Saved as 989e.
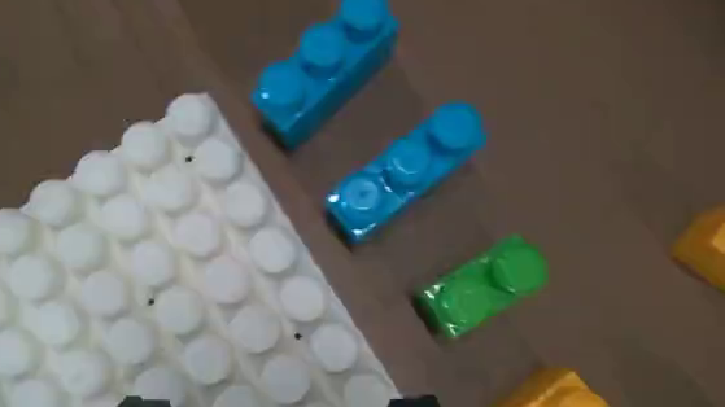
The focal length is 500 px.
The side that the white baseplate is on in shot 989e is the left.
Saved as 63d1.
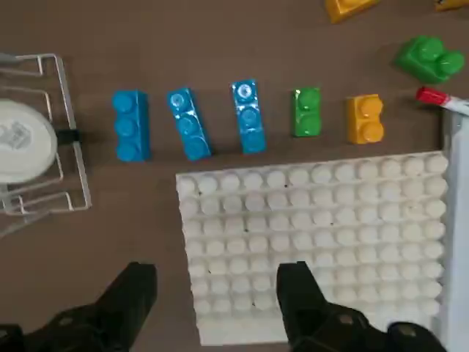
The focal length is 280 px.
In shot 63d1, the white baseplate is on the right.
